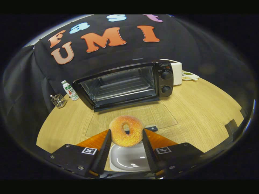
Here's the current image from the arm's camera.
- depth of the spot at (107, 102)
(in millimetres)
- 362 millimetres
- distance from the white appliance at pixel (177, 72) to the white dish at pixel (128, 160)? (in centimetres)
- 46.9 centimetres
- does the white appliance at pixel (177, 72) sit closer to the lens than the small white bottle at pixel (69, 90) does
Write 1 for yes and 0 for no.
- 1
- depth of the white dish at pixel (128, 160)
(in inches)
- 6.7 inches
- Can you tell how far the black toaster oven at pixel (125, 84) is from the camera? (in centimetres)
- 41.3 centimetres
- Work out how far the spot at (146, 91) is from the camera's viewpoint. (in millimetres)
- 342 millimetres
